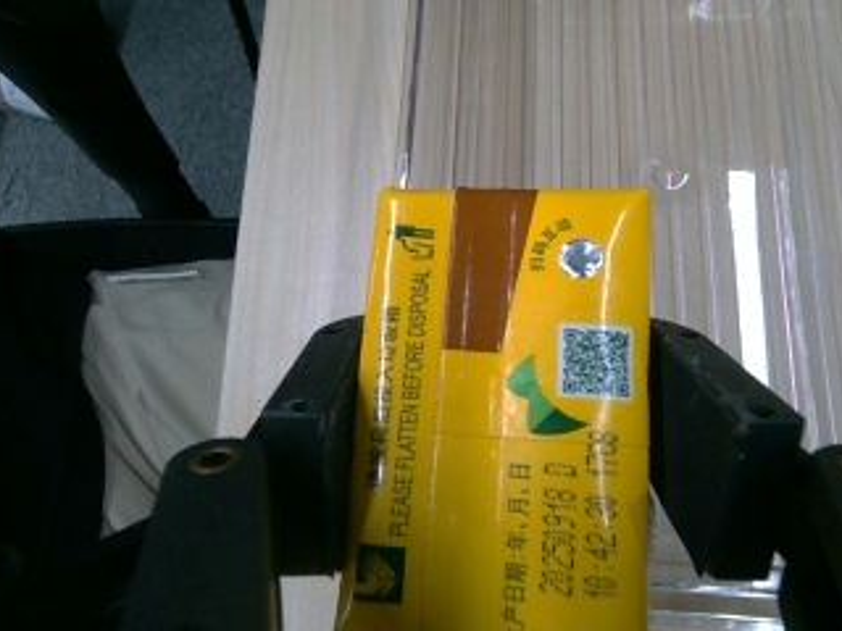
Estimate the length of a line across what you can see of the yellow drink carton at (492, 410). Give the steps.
Physical span ≈ 4.0 cm
Edge pixels: (356, 410), (648, 410)
Span in the image = 648 - 356 = 292 px
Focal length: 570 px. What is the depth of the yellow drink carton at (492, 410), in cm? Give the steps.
Distance from the camera = focal length · physical span / span in the image = 570 · 4.0 / 292 = 7.8 cm
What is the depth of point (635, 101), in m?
0.21
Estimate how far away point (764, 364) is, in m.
0.18
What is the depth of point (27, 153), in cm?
101.3
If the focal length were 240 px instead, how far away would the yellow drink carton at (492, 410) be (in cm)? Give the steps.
Distance from the camera = focal length · physical span / span in the image = 240 · 4.0 / 292 = 3.3 cm
